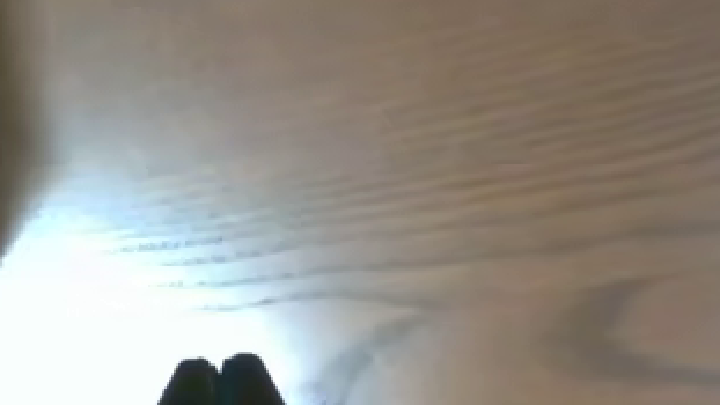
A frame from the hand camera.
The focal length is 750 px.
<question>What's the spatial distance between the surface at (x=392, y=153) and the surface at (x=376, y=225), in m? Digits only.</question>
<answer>0.027</answer>
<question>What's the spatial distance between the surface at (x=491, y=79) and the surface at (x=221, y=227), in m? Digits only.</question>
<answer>0.109</answer>
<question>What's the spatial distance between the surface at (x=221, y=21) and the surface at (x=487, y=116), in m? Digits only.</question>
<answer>0.099</answer>
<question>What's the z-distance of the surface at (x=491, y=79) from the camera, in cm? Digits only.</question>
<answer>27.1</answer>
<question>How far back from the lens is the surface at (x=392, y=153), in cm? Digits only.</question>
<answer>27.4</answer>
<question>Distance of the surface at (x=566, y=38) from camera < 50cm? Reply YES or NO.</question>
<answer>YES</answer>
